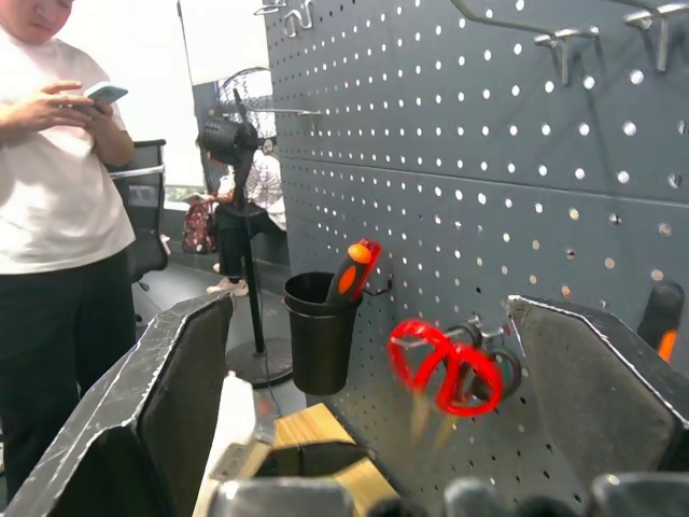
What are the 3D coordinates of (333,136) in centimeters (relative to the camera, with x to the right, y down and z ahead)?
(-0.9, -15.2, 53.0)

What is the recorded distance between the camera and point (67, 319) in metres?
0.950

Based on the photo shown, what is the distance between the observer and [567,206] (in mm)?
268

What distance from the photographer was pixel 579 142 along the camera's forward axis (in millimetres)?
252

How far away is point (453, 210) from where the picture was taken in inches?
14.16

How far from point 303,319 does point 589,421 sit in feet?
1.225

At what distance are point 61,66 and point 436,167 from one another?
3.061 feet

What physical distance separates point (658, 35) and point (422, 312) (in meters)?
0.281

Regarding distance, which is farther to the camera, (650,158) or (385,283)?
(385,283)

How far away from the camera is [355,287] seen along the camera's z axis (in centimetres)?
41.5

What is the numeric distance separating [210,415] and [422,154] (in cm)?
34.0

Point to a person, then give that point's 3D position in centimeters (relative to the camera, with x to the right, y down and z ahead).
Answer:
(55, 195), at (-61.6, -13.4, 90.4)

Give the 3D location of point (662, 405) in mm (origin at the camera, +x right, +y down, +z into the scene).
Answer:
(47, 22, 61)

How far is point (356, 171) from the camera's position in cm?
49.3

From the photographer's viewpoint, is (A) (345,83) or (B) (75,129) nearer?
(A) (345,83)

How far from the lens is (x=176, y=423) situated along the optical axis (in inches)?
2.65

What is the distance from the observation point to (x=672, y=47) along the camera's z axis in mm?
199
